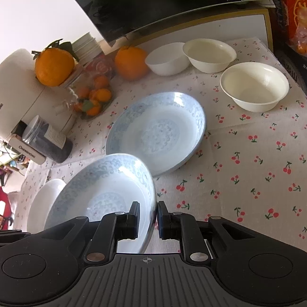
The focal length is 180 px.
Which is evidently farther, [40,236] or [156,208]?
[156,208]

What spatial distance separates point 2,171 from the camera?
4.490 feet

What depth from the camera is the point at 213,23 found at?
37.1 cm

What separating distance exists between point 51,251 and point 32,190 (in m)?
0.484

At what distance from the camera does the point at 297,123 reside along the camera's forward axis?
0.664 ft

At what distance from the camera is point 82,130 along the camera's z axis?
0.428m

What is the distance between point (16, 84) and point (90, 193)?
368 mm

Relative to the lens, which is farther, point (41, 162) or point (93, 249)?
point (41, 162)

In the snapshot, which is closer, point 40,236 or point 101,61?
point 40,236

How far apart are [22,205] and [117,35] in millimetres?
558

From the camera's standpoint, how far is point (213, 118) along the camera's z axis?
27.9 cm

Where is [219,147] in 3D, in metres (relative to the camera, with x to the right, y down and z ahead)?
(0.097, -0.009, 0.246)

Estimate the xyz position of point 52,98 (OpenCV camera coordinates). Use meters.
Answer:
(-0.264, -0.151, 0.396)

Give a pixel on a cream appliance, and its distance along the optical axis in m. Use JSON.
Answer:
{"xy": [13, 94], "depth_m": 0.316}

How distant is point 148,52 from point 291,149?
1.496 ft

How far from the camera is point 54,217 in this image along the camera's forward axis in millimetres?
166

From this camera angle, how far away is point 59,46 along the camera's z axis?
1.069ft

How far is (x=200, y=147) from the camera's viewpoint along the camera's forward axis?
0.858ft
